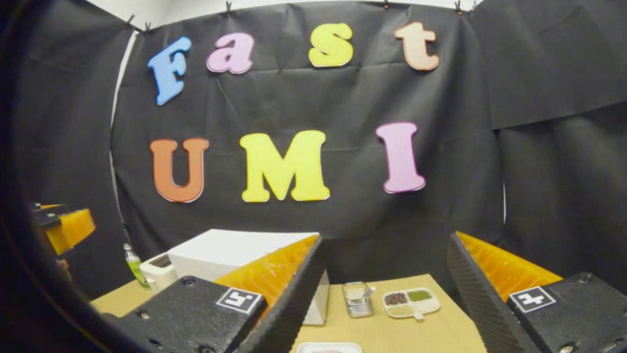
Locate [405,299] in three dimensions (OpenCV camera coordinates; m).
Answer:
(0.248, 0.447, 0.644)

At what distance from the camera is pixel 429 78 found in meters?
0.882

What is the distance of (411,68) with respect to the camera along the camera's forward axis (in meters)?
0.892

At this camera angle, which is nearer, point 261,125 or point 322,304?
point 322,304

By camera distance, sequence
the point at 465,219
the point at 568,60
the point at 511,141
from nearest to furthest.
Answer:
the point at 568,60
the point at 511,141
the point at 465,219

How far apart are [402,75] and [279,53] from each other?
0.547m

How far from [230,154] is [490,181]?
1.097 meters

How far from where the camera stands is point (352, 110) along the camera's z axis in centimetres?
93.8

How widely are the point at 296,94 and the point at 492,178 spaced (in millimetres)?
929

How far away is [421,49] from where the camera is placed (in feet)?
2.889

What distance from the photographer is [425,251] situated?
3.020 feet

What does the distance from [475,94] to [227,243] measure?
117.6cm

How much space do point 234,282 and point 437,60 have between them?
3.764 feet

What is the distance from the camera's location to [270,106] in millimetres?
965

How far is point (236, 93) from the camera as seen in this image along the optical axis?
0.967 meters

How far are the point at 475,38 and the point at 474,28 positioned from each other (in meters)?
0.077

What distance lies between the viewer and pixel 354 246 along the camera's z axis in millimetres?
943

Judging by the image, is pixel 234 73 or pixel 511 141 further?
pixel 234 73

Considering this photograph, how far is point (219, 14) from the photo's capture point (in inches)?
37.21

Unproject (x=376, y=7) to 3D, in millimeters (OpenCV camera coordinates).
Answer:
(253, -912, 896)

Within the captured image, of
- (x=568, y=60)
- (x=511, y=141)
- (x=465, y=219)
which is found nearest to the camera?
(x=568, y=60)

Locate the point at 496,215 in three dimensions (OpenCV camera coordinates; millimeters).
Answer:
(779, 232, 860)

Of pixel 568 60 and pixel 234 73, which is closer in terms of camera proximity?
pixel 568 60
